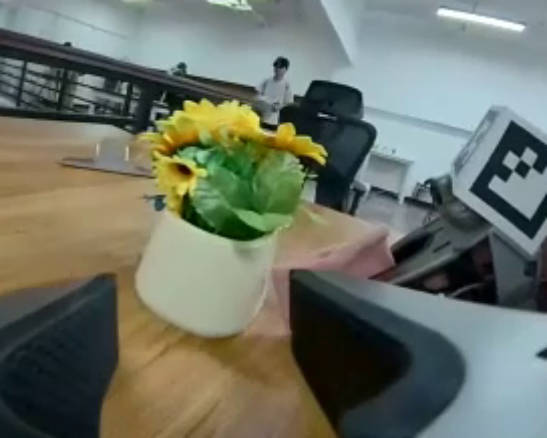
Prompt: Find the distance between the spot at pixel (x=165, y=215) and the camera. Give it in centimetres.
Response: 22.1 centimetres.

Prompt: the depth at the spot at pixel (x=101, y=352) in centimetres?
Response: 8.2 centimetres.

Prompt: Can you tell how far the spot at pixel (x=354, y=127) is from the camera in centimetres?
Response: 148.0 centimetres.

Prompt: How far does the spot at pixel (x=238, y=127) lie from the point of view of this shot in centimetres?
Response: 23.5 centimetres.

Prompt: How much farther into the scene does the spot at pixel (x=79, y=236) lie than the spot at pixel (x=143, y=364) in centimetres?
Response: 9.6 centimetres.

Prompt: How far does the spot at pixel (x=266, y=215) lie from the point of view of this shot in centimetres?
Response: 22.6 centimetres.

